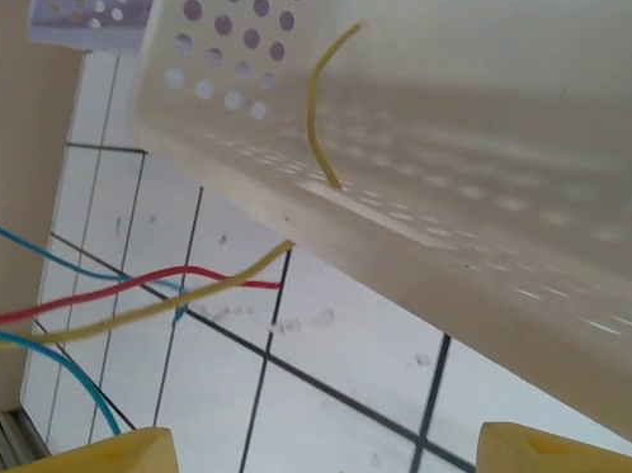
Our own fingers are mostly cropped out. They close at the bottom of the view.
State the gripper-frame displacement from the fingertips to the basket @ x=481, y=147. Roughly is fine. -> It needs 59 mm to the right, 29 mm up and 119 mm forward.
